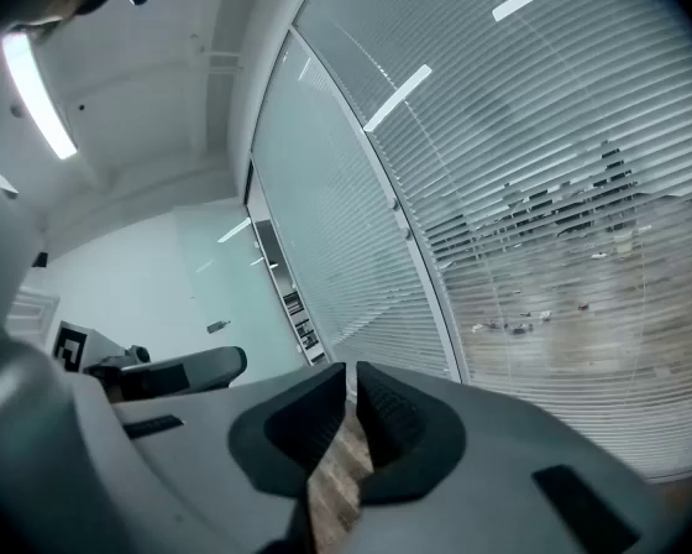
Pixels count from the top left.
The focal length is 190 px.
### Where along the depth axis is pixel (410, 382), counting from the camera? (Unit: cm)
approximately 7 centimetres

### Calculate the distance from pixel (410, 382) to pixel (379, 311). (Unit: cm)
approximately 74 centimetres

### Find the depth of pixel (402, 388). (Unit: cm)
approximately 7 centimetres

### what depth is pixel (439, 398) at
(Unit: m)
approximately 0.06 metres

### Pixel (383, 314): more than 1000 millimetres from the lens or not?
nope

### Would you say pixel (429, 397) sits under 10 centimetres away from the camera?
yep

